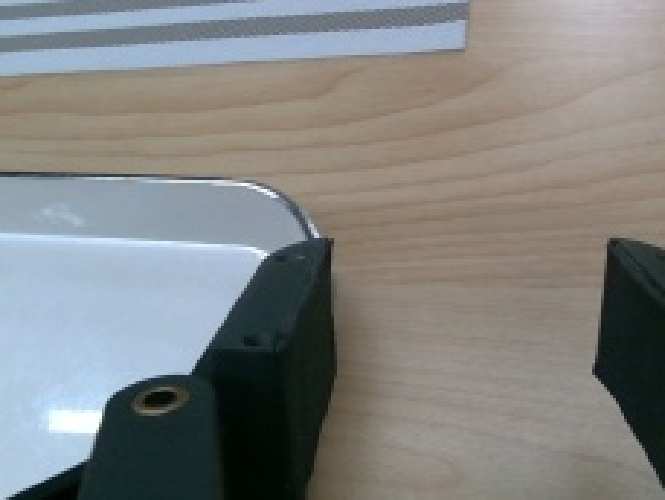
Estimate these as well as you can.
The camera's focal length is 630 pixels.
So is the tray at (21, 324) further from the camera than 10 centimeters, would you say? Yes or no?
yes
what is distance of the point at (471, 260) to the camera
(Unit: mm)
approx. 165 millimeters
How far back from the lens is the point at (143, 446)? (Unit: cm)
approx. 6.4 centimeters
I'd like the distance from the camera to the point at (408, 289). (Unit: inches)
approx. 6.5 inches
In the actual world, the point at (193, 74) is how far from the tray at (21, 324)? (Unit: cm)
approx. 10.6 centimeters
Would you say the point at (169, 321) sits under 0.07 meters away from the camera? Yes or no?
no
